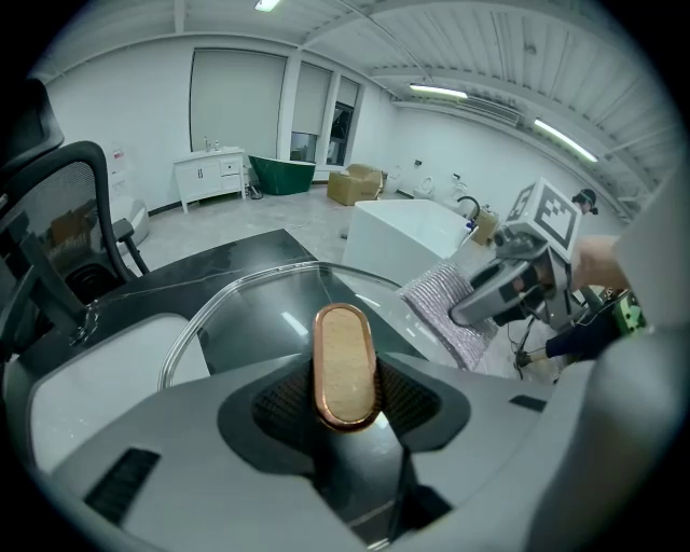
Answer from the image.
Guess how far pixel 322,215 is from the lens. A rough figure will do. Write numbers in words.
Two hundred nineteen centimetres

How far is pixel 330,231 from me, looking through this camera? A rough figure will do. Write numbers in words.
One hundred eighty-eight centimetres

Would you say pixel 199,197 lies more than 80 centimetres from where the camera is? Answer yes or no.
Yes

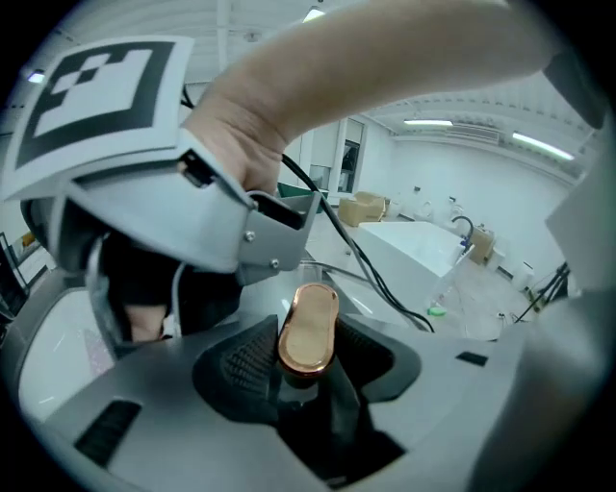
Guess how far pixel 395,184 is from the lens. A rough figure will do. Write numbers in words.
Four hundred fourteen centimetres

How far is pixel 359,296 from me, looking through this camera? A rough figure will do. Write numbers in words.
Twenty centimetres

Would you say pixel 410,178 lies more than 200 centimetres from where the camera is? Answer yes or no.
Yes

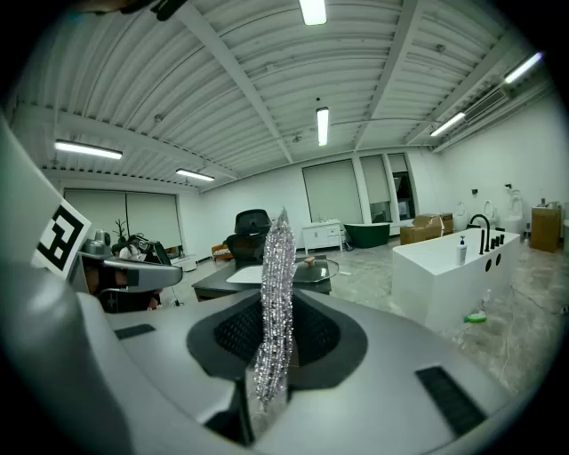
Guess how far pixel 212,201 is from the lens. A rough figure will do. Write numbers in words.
Four hundred forty-eight centimetres

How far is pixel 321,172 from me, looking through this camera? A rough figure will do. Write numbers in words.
Three hundred seventy-eight centimetres

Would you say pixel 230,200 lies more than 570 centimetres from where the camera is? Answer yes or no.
No

